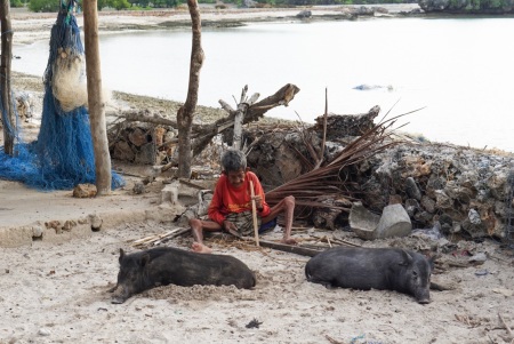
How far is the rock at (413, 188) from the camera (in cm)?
776.6
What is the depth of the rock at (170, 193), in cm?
850.0
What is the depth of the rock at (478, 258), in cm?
682.8
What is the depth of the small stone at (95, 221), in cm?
796.7
